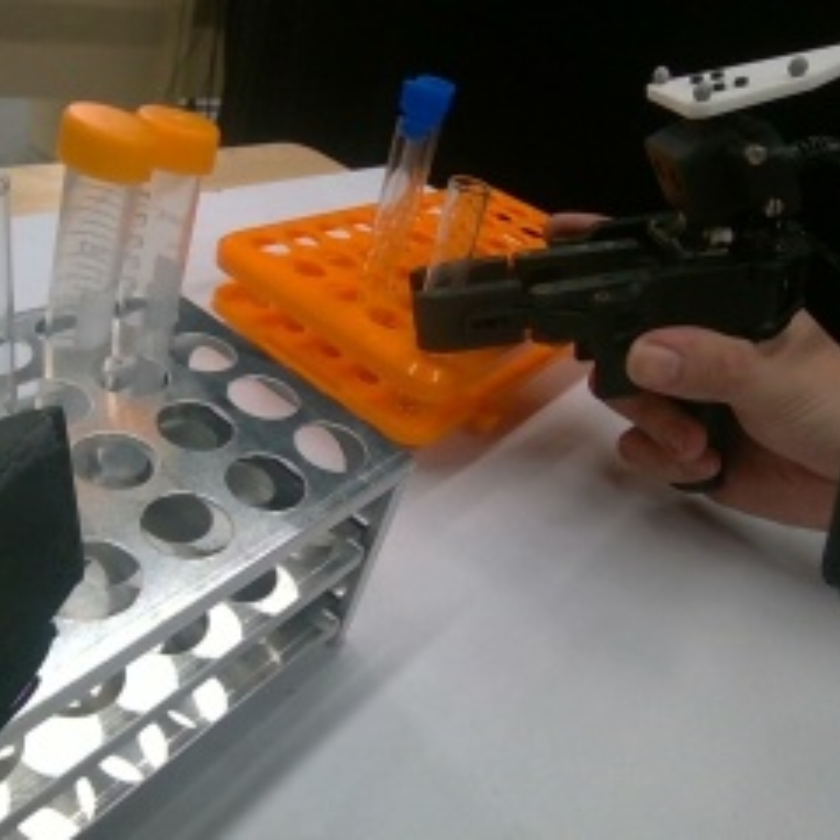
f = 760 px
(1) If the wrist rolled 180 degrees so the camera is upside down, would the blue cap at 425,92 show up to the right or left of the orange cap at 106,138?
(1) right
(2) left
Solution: 2
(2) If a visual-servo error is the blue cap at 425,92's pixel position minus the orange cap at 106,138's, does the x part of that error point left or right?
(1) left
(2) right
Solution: 2
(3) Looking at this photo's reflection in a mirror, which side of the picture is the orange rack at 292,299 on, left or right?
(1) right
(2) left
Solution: 1
